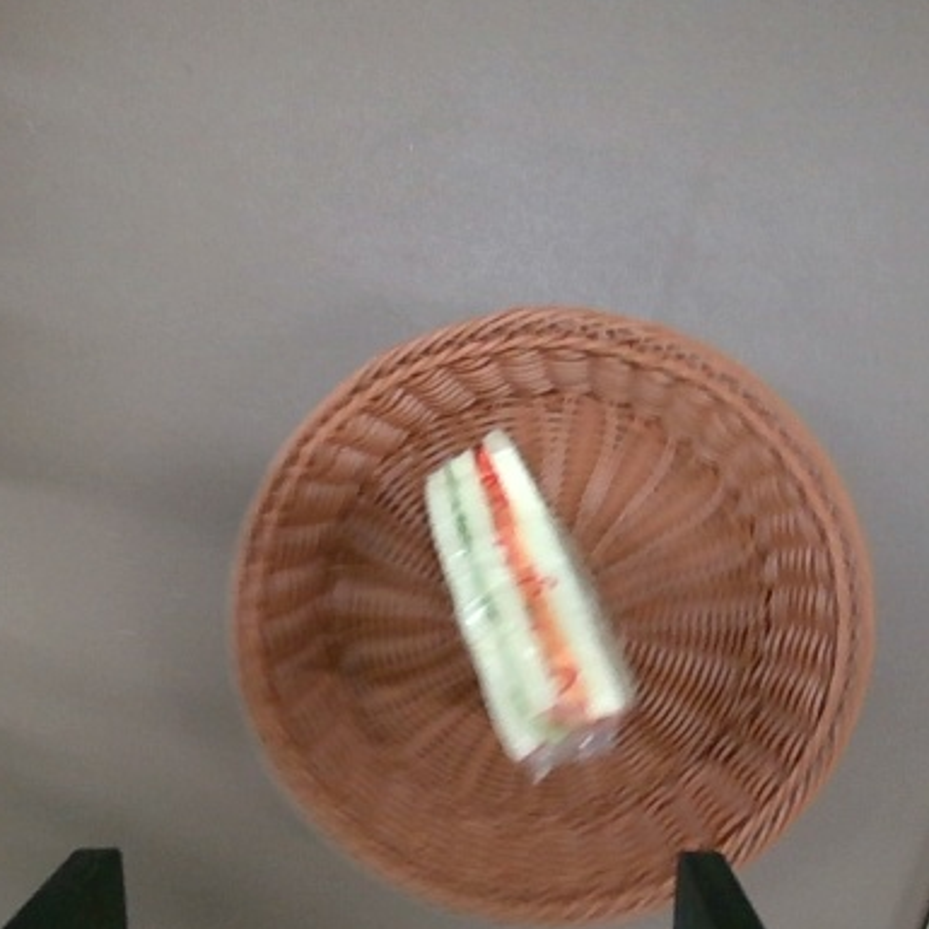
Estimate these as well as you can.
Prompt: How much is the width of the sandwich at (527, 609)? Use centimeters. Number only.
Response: 5.5

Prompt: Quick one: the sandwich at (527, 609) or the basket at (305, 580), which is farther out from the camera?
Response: basket

